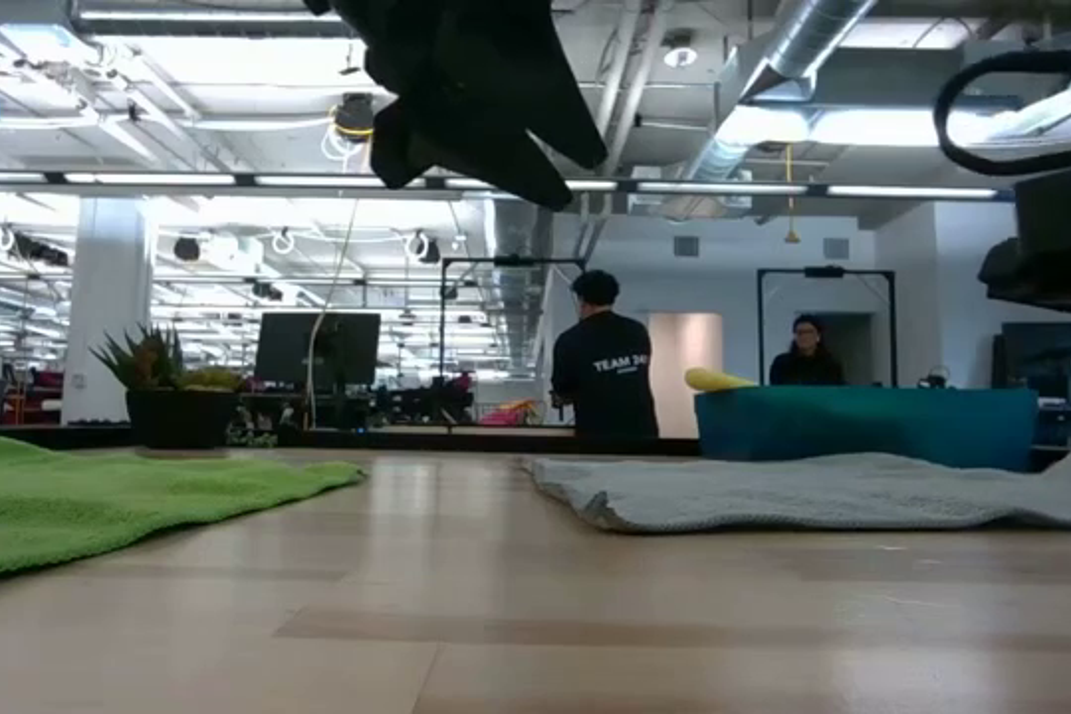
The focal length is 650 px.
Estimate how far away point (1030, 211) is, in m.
0.255
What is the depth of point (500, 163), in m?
0.292
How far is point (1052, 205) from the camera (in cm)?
24.6
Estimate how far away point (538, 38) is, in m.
0.251
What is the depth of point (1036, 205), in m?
0.252
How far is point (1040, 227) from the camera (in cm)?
25.2
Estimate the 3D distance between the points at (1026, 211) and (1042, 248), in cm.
1.6
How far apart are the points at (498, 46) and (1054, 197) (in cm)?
21.8
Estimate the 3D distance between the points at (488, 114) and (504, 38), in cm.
5.3
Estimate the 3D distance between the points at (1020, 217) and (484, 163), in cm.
22.1
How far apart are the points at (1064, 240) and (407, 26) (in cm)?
27.2
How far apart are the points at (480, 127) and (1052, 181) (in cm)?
22.8
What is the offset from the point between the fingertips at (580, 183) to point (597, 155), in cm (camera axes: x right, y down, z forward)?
0.5, -0.6, -2.0
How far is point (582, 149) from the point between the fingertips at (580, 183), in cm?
2.4
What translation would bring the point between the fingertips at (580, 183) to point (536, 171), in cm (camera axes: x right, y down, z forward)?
-1.8, -1.0, 1.6
